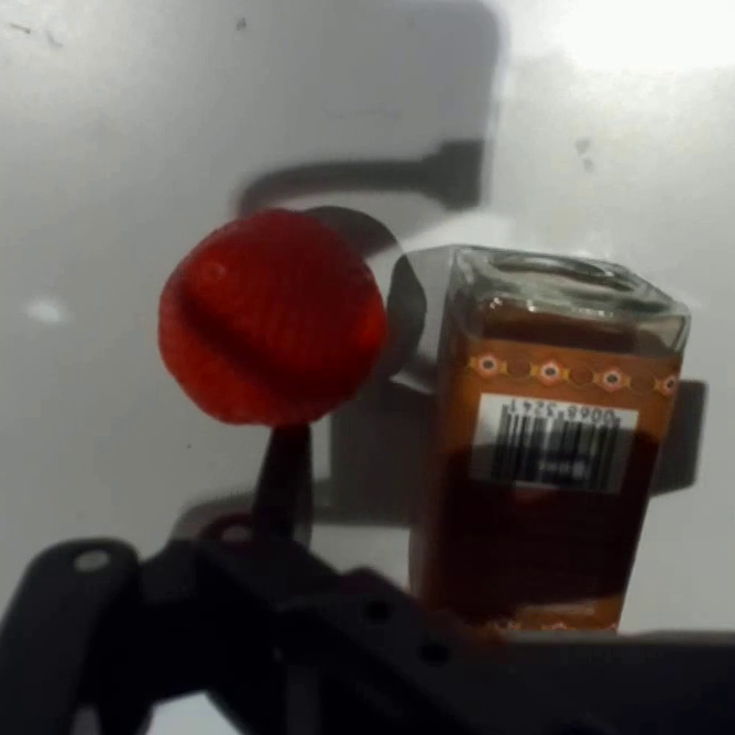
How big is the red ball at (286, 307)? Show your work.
Actual size ≈ 4.2 cm
Edges: (194, 400), (349, 246)
Size in the image = √((349 − 194)² + (400 − 246)²) = 218 px
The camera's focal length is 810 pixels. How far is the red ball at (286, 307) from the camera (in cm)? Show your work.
Distance = focal length × actual size / size in the image = 810 × 4.2 / 218 = 15.6 cm
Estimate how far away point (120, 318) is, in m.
0.19
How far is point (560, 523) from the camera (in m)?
0.16
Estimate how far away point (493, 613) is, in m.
0.16
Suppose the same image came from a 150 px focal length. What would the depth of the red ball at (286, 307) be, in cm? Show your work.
Distance = focal length × actual size / size in the image = 150 × 4.2 / 218 = 2.9 cm
